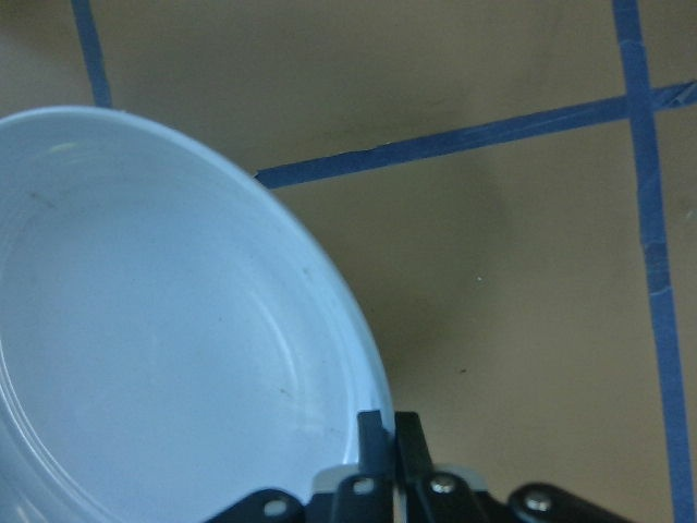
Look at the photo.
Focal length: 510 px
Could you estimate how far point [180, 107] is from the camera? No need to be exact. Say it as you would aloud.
two hundred forty-eight millimetres
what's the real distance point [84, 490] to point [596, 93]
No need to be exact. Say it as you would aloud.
two hundred seventy-eight millimetres
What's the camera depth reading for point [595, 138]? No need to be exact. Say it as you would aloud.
two hundred twenty-three millimetres
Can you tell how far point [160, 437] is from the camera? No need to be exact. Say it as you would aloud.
two hundred nine millimetres
